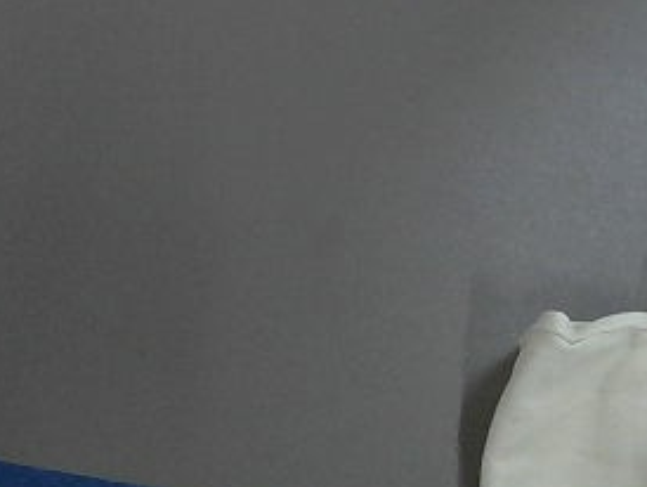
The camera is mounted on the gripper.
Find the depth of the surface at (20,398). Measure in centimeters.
It's 30.3 centimeters away.
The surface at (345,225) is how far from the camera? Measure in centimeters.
Close to 33.8 centimeters.
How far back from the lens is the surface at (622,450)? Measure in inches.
12.9 inches from the camera.
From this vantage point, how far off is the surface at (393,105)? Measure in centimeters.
35.6 centimeters, roughly.
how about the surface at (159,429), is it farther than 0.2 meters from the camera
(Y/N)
Y
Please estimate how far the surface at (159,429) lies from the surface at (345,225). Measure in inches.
It's about 3.2 inches.
